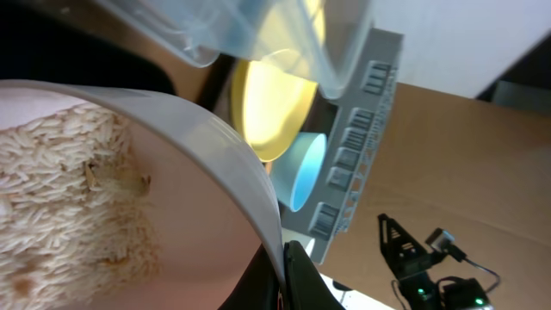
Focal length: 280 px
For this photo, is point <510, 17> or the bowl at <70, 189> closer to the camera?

It's the bowl at <70, 189>.

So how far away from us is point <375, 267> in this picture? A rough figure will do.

Looks like 43 inches.

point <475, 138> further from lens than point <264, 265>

yes

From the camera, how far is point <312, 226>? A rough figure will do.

21 inches, roughly.

